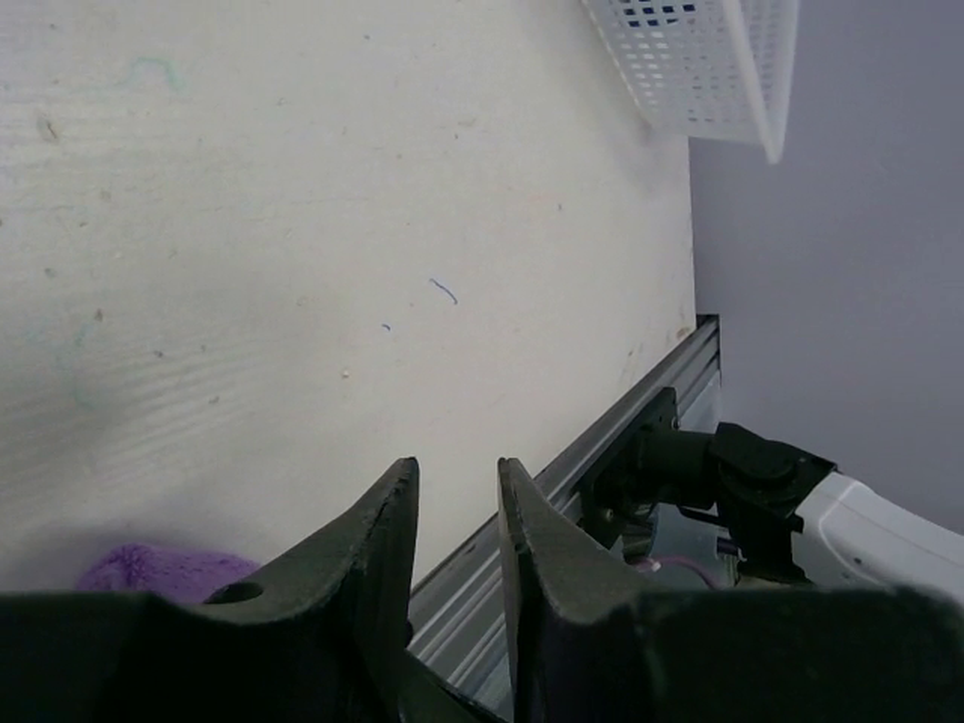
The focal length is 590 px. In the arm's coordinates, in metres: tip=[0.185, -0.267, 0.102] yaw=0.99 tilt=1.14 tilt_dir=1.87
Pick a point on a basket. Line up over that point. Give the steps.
Basket: at (708, 61)
Going straight down, the gripper lands at: (239, 425)
Offset right in the image ≈ 0.296 m
Offset up in the image ≈ 0.214 m
Image right, in the arm's axes = (cos(yaw), sin(yaw)) = (cos(0.99), sin(0.99)) = (0.549, 0.836)
Image up, in the arm's axes = (-sin(yaw), cos(yaw)) = (-0.836, 0.549)
Move = offset right · image right + offset up · image up = 0.296 · (0.549, 0.836) + 0.214 · (-0.836, 0.549) = (-0.016, 0.365) m
Goal = tip + move = (0.185, -0.267) + (-0.016, 0.365) = (0.169, 0.098) m
Distance to move = √((-0.016)² + 0.365²) = 0.365 m
Lined up to begin with (within 0.02 m)? 0.365 ≥ 0.02, so no
